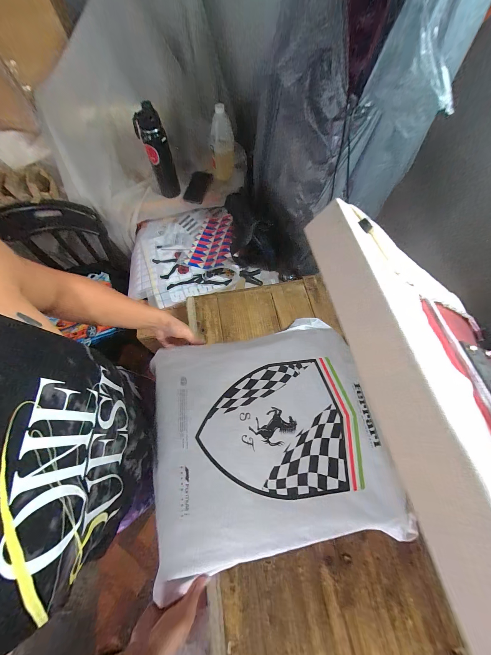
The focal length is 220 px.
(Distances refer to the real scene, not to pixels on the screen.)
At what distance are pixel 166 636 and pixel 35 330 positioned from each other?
1.636 ft

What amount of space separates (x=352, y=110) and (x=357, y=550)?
3.029 feet

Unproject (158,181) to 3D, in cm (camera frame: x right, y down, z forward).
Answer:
(-34.5, -58.2, 88.4)

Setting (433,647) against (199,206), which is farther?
(199,206)

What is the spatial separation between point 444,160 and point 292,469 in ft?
3.497

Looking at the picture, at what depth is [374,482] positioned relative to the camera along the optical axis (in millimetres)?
433

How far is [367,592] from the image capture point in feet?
1.555

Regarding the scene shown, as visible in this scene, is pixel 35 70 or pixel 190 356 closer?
pixel 190 356

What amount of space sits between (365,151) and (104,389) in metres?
0.693

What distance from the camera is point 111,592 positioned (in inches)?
39.61

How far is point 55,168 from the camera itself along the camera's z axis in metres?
0.891

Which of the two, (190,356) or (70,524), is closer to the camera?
(70,524)

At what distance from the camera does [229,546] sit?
39.1 cm

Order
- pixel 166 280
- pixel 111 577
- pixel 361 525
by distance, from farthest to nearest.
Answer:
pixel 111 577 > pixel 166 280 > pixel 361 525

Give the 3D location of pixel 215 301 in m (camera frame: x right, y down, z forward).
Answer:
(-0.106, -0.091, 0.776)

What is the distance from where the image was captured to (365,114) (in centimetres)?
42.8

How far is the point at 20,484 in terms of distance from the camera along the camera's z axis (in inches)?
6.90

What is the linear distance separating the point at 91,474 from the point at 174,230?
100.7cm

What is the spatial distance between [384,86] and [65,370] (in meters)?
0.627

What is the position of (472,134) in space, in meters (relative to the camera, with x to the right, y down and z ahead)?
(0.687, -0.584, 0.671)

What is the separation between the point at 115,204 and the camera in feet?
3.097

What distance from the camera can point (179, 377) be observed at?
1.663 feet

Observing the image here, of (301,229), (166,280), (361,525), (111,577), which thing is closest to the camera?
(361,525)
